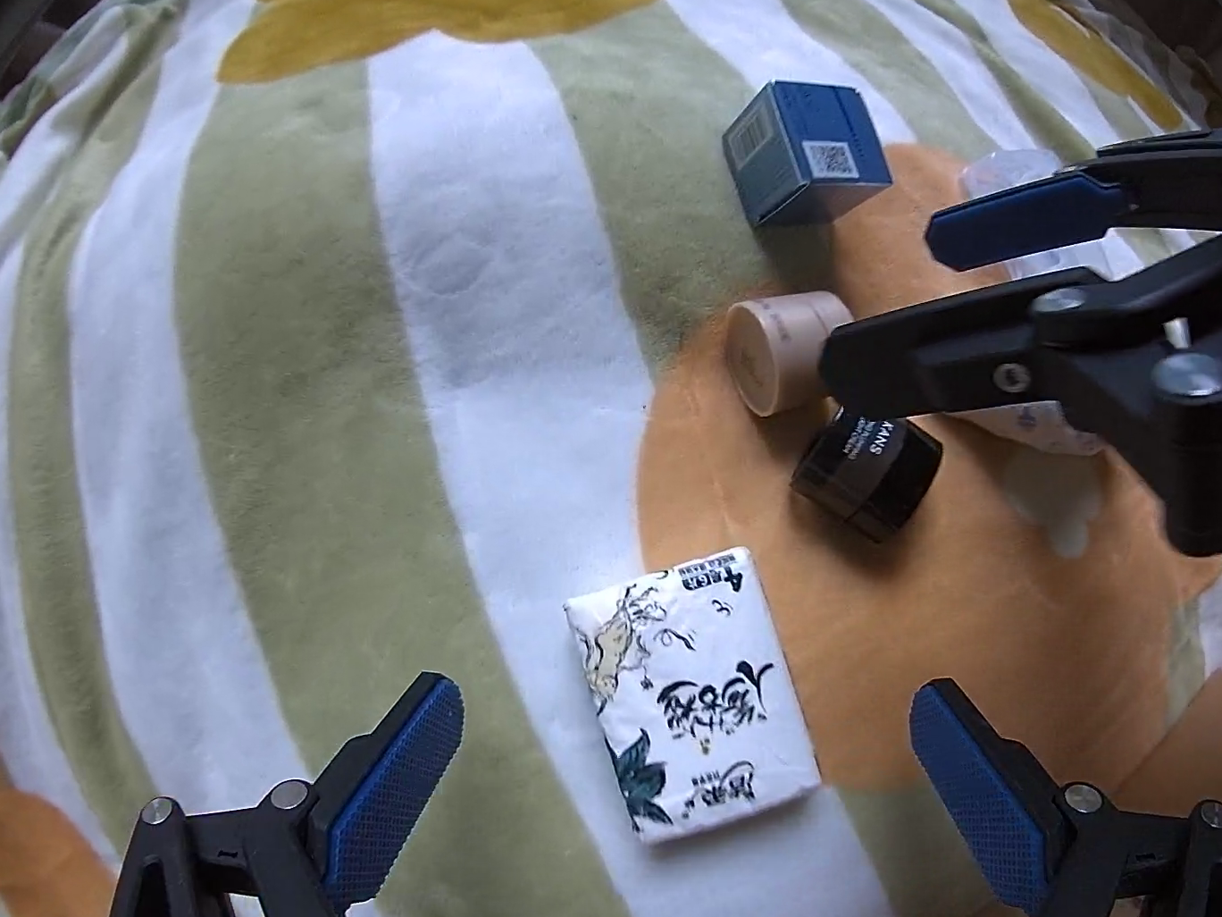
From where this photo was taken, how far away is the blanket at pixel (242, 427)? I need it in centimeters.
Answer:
Looking through the camera, the blanket at pixel (242, 427) is about 11.6 cm away.
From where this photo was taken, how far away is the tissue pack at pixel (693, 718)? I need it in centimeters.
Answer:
Looking through the camera, the tissue pack at pixel (693, 718) is about 11.9 cm away.
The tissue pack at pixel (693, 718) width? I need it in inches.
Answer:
Width-wise, the tissue pack at pixel (693, 718) comes in at 1.8 in.
